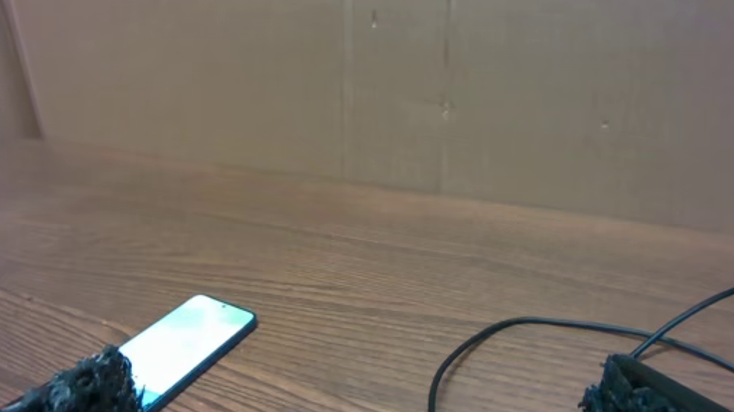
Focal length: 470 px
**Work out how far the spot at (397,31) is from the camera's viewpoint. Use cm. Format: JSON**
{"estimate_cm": 59.4}

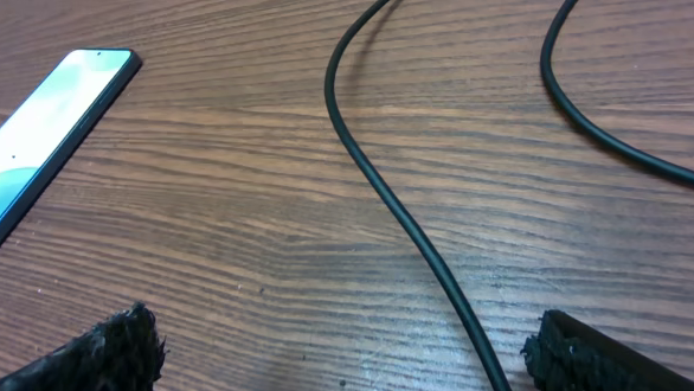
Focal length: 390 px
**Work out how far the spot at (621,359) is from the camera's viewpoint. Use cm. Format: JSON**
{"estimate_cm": 6.8}

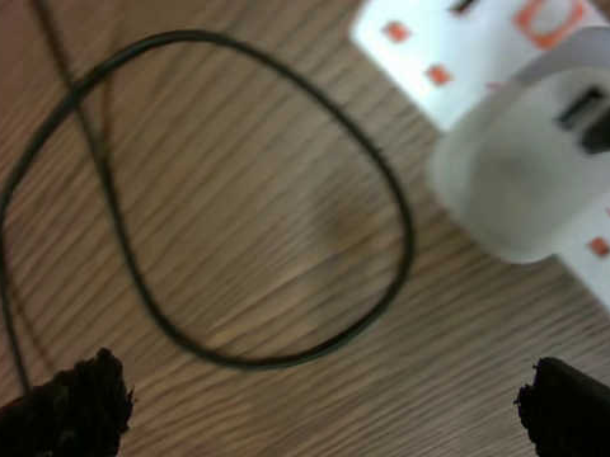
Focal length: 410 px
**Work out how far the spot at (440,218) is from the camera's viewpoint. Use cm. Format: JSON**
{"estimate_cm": 18.1}

